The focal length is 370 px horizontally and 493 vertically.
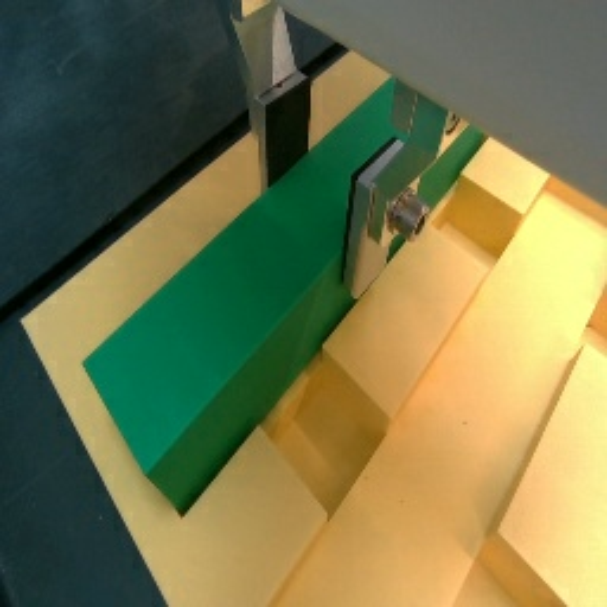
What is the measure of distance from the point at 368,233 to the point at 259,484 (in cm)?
7.1

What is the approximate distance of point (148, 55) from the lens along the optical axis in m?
0.254

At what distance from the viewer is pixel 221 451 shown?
126 mm

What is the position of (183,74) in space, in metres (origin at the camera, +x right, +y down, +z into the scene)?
(-0.081, -0.126, 0.267)

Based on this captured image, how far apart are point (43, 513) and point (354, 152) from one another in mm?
187

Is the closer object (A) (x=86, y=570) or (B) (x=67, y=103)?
(A) (x=86, y=570)

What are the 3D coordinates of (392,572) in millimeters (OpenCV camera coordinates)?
(30, 63, 117)

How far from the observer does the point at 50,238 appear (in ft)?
0.752

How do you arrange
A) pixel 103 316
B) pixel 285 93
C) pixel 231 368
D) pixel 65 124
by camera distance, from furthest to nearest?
1. pixel 65 124
2. pixel 103 316
3. pixel 285 93
4. pixel 231 368

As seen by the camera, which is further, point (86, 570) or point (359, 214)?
point (86, 570)

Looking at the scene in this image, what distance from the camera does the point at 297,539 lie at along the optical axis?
0.374ft

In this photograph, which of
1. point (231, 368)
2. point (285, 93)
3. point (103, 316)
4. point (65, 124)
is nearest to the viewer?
point (231, 368)

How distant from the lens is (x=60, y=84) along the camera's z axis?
9.01 inches

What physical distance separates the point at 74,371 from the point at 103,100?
160mm

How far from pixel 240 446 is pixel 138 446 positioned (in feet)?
0.146

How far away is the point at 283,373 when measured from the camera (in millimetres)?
137

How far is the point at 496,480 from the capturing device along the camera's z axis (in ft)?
0.422

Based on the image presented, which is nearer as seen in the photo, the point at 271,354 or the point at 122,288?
the point at 271,354

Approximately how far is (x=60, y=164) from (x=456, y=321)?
23.8 centimetres

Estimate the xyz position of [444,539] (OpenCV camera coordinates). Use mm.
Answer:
(49, 57, 121)

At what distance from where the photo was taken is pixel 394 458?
13.3 centimetres

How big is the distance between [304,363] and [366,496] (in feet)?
0.142

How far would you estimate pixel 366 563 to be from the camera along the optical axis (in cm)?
11.8
